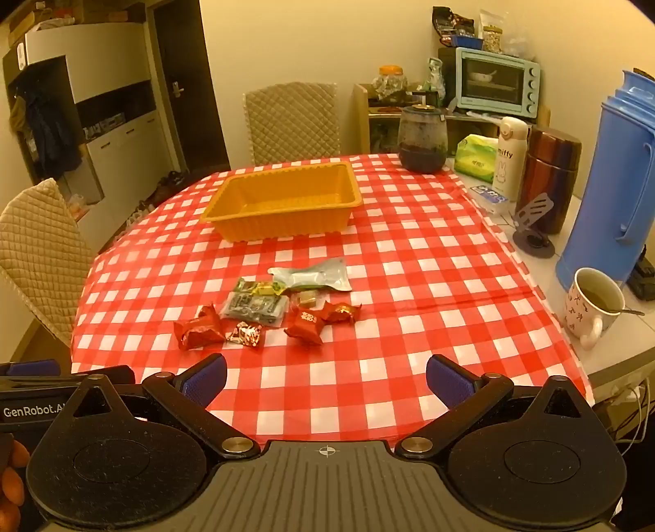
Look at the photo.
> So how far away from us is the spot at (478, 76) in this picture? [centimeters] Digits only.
103.0
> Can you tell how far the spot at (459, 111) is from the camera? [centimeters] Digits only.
115.3
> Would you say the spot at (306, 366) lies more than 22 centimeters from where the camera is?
yes
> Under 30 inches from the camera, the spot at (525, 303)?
yes
